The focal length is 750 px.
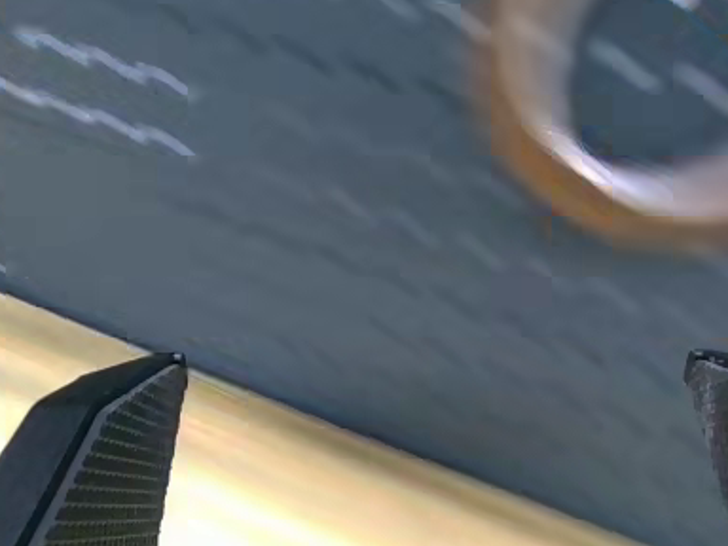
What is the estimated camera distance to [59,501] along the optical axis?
2.56 inches

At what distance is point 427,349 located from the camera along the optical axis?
0.28 m

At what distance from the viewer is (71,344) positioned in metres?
0.34

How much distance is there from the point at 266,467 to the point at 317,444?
0.03 m

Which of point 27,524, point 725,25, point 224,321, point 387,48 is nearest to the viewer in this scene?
point 27,524

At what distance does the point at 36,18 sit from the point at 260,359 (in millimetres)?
154

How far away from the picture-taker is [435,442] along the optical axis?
0.31 m

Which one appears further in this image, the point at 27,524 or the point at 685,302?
the point at 685,302

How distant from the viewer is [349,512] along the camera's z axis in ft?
0.95

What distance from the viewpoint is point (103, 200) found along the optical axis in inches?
11.82

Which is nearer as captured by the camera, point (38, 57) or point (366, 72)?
point (366, 72)

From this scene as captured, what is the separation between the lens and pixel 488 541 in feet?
0.95

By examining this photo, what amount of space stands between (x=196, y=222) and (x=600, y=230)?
15.3 centimetres

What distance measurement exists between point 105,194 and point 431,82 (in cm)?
14.5

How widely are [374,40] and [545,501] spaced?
19.7cm

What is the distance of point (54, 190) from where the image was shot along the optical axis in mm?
307

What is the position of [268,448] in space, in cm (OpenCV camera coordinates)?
(-4.0, 7.3, 30.7)

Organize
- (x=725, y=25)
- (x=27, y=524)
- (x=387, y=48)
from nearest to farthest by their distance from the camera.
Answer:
(x=27, y=524) < (x=725, y=25) < (x=387, y=48)

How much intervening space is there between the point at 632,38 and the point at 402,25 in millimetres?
64

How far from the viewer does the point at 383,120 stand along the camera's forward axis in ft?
0.78

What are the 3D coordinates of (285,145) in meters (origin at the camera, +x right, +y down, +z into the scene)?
(-0.027, -0.043, 0.254)

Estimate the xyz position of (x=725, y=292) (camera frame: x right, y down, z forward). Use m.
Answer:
(0.110, 0.006, 0.228)
